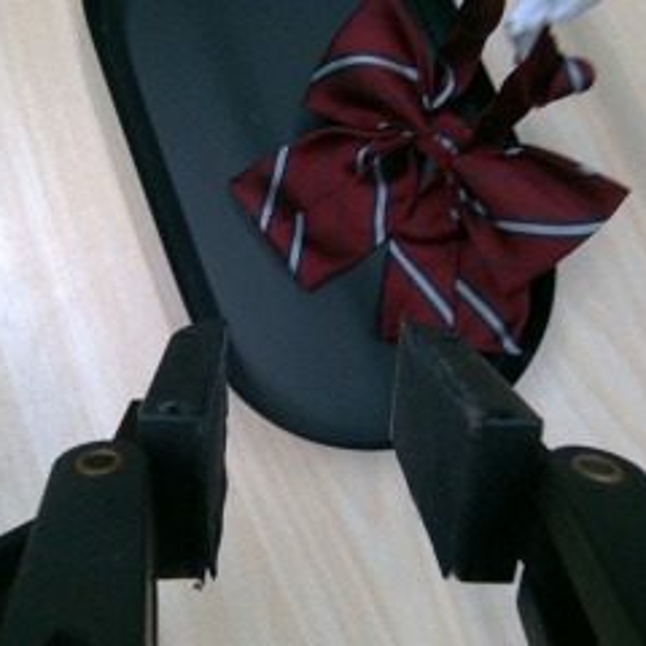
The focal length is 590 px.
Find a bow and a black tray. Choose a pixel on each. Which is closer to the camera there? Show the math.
Bow: pixel (407, 181), depth ≈ 25.2 cm
Black tray: pixel (211, 60), depth ≈ 28.1 cm
Compare the depths: 25.2 < 28.1
Closer to the camera: bow
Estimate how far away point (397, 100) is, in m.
0.231
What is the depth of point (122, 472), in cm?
6.9
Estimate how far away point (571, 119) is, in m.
0.277
